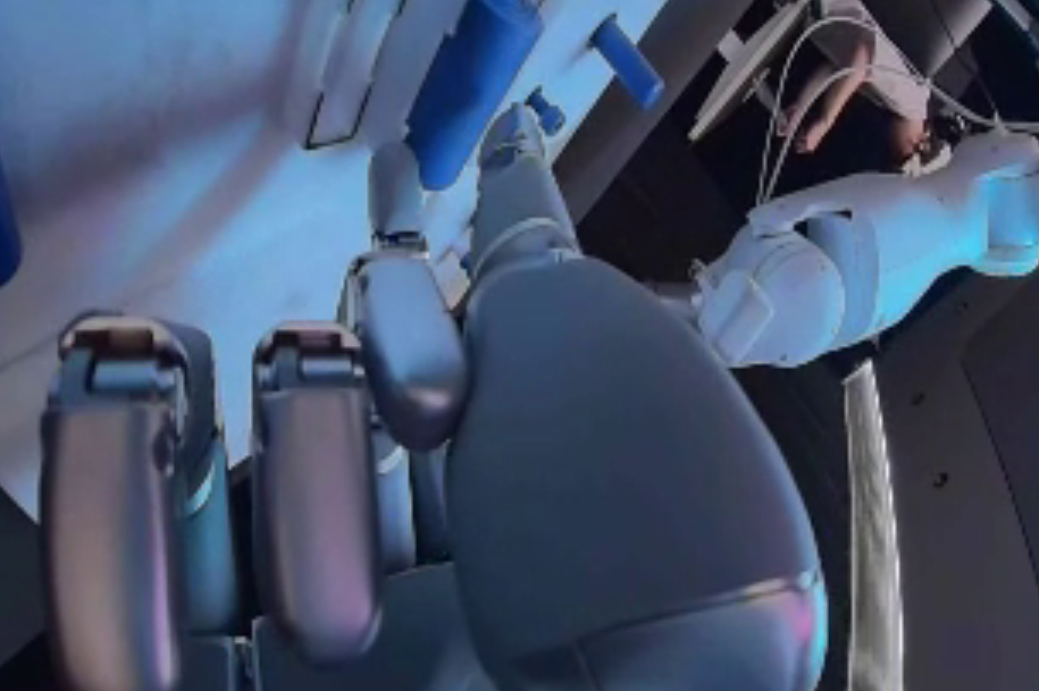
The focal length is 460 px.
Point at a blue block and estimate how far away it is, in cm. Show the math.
Position in the image: (471, 86)
Opposite edges: (434, 64), (500, 100)
Span in pixels = √((500 − 434)² + (100 − 64)²) = 75 px
Physical span ≈ 2.2 cm
Distance = focal length × physical span / span in pixels = 460 × 2.2 / 75 = 13.5 cm
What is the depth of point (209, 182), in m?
0.116
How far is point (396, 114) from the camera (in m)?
0.139
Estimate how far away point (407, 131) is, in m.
0.147
